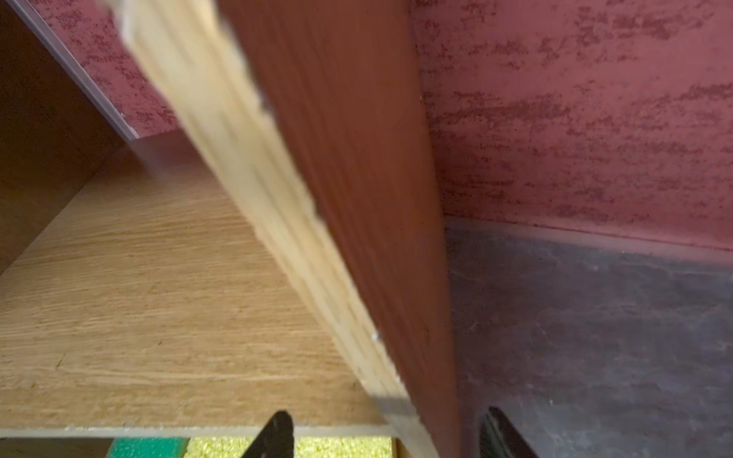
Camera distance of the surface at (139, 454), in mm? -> Approximately 286 mm.
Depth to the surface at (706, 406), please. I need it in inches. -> 9.0 in, roughly.
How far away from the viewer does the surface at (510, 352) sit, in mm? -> 290 mm or so.
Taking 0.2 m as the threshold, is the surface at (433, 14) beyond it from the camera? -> Yes.
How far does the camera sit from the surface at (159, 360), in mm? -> It's about 171 mm away.
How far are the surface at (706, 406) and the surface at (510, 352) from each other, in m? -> Approximately 0.129 m.
